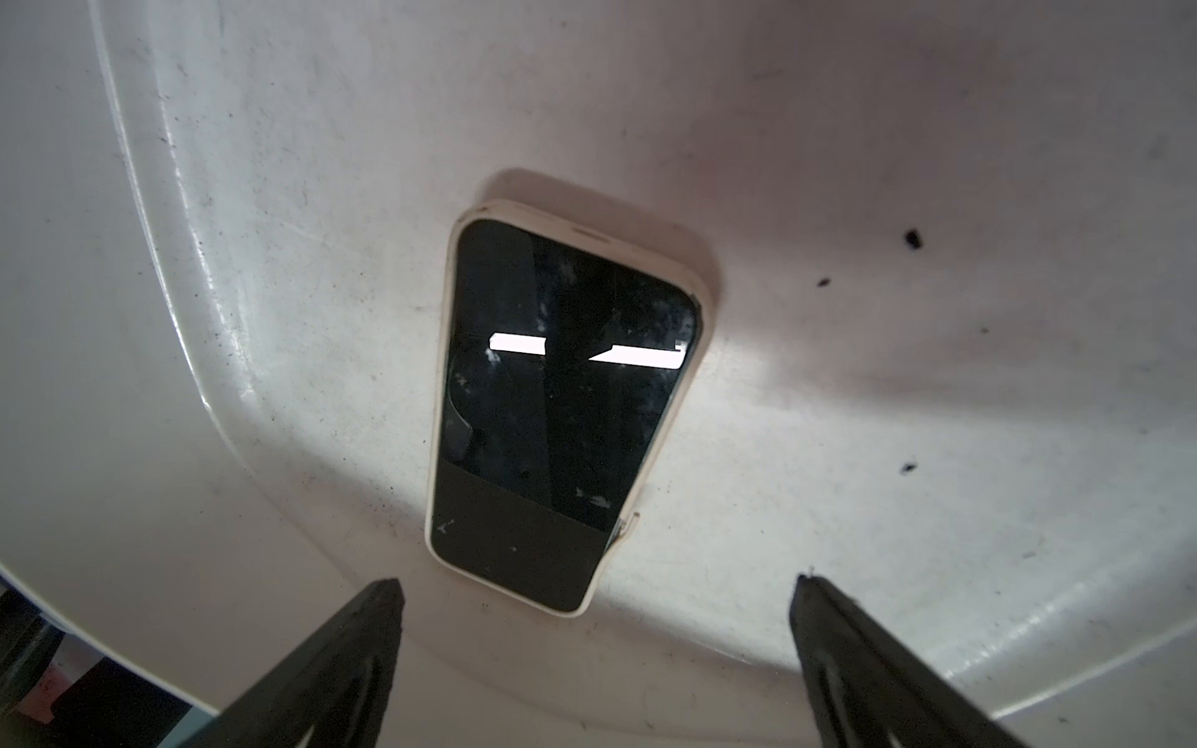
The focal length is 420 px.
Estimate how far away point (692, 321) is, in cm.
11.3
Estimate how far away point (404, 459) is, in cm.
18.0
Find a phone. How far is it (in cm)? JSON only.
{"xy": [571, 315], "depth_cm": 12.0}
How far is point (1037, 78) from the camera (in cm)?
8.5
